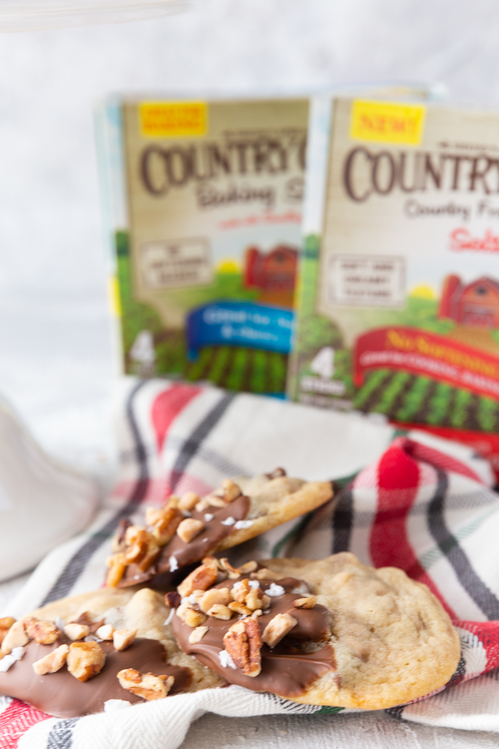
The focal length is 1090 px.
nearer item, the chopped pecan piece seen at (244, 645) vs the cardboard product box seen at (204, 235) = chopped pecan piece
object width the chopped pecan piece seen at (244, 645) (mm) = 10
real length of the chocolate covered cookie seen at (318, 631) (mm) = 82
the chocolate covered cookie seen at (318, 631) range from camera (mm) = 308
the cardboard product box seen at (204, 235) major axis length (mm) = 126
